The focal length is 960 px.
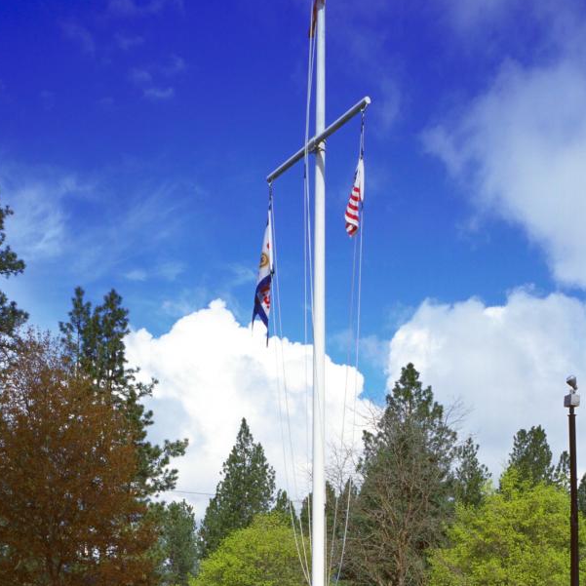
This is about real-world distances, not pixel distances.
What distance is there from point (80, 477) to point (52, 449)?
969mm

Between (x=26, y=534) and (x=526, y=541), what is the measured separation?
2337cm

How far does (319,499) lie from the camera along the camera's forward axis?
12615 millimetres

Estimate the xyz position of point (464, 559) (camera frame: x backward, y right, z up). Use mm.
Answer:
(-39288, 7059, -10922)

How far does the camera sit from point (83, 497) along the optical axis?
23334 millimetres

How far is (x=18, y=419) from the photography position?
2352cm

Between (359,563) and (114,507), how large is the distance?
20576mm

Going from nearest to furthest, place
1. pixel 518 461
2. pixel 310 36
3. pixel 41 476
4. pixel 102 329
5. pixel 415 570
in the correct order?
pixel 310 36, pixel 41 476, pixel 102 329, pixel 415 570, pixel 518 461

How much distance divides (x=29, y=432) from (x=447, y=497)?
85.5 feet

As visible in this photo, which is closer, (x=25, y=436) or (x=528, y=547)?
(x=25, y=436)

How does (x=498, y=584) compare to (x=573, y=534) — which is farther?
(x=498, y=584)

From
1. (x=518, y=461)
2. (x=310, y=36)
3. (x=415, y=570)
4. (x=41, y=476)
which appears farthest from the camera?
(x=518, y=461)

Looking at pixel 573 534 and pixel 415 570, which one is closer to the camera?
pixel 573 534

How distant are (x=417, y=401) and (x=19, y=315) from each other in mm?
22446

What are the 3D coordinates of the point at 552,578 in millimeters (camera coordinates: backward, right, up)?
(-38338, 10444, -11491)

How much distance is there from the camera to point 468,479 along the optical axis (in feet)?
173

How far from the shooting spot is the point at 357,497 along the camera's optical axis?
43277mm

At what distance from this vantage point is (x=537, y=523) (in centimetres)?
4013

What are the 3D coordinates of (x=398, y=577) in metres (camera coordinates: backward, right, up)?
(-42.36, 4.66, -12.54)

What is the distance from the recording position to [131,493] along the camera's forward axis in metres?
24.7

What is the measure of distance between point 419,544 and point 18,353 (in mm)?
22864

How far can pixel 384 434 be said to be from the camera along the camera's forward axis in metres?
44.1

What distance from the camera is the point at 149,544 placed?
24.5 meters
